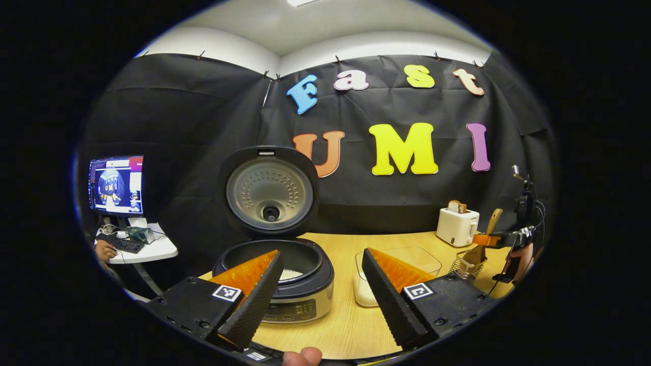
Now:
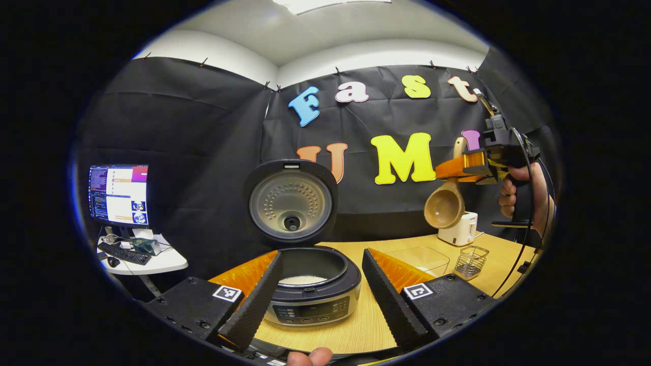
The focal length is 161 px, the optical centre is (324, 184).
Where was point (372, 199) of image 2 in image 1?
[368, 190]
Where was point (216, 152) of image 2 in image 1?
[212, 141]
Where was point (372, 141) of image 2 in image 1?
[370, 130]
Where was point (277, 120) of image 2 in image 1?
[275, 108]
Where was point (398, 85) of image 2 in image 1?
[400, 74]
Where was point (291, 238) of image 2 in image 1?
[270, 229]
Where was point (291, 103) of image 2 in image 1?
[289, 92]
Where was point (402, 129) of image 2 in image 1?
[402, 118]
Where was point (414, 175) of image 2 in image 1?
[414, 166]
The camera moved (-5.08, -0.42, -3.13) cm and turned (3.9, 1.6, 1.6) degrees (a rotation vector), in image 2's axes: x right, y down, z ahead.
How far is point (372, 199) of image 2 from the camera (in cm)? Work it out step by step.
In image 1: (368, 190)
Lens distortion: small
Without the rotation = (368, 190) rotated by (-3.9, -1.6, -1.6) degrees = (364, 200)
Shift in x = 364 - 372 = -8 px, too small to triangulate
Depth ≈ 78.1 cm
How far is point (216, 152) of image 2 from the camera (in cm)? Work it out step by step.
In image 1: (212, 141)
Lens distortion: too large to triangulate
Depth ≈ 77.6 cm
